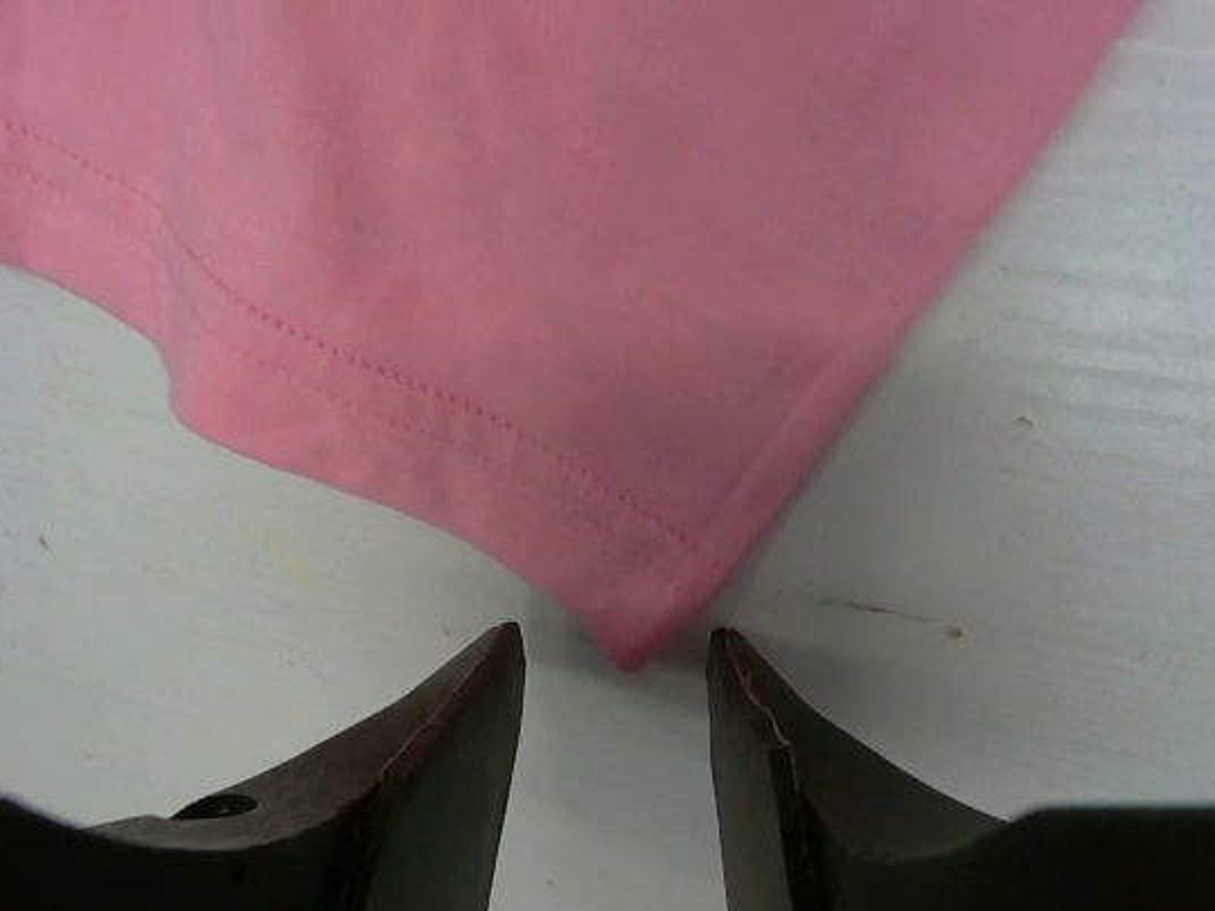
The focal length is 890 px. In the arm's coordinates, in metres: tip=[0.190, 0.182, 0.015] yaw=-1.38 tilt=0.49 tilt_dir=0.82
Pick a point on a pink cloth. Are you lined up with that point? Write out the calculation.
Pink cloth: at (548, 276)
Spot straight below the gripper: (621, 642)
Offset right in the image ≈ -0.010 m
Offset up in the image ≈ 0.061 m
Image right, in the arm's axes = (cos(yaw), sin(yaw)) = (cos(-1.38), sin(-1.38)) = (0.190, -0.982)
Image up, in the arm's axes = (-sin(yaw), cos(yaw)) = (0.982, 0.190)
Move = offset right * image right + offset up * image up = -0.010 * (0.190, -0.982) + 0.061 * (0.982, 0.190) = (0.058, 0.021) m
Target = tip + move = (0.190, 0.182) + (0.058, 0.021) = (0.248, 0.203) m
Length of the move = sqrt(0.058^2 + 0.021^2) = 0.062 m
Lined up (within 0.02 m)? 0.062 >= 0.02, so no
